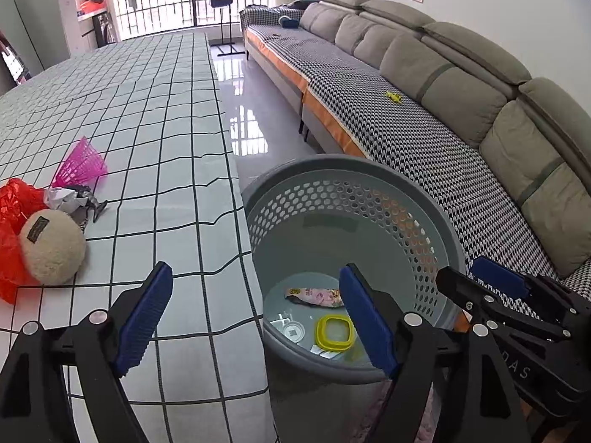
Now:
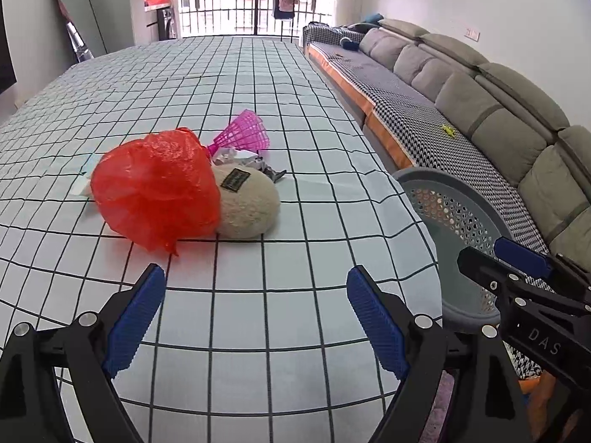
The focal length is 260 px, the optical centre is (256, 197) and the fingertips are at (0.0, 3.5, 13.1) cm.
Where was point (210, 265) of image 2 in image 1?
[37, 310]
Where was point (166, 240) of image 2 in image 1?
[2, 291]
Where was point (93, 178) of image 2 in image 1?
out of view
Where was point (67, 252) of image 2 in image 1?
out of view
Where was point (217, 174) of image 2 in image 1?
[27, 225]
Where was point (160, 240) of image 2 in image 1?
out of view
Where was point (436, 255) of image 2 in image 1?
[258, 304]
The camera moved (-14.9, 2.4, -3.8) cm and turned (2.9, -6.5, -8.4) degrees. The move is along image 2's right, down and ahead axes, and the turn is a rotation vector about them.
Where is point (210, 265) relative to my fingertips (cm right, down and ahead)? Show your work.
Same point in image 1: (37, 310)
Lens distortion: too large to triangulate
Depth by eye ≈ 20.2 cm
Right of the camera ≈ -3.7 cm
Down from the camera ≈ 5.5 cm
Offset = (right, down, depth) - fingertips = (-3.7, 5.5, 20.2) - (0.0, 3.5, 13.1) = (-3.7, 2.0, 7.1) cm
Between the fingers? no
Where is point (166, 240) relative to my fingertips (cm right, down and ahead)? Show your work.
Same point in image 1: (2, 291)
Lens distortion: too large to triangulate
Depth by eye ≈ 19.7 cm
Right of the camera ≈ -7.2 cm
Down from the camera ≈ 3.4 cm
Offset = (right, down, depth) - fingertips = (-7.2, 3.4, 19.7) - (0.0, 3.5, 13.1) = (-7.2, -0.1, 6.6) cm
Between the fingers? no
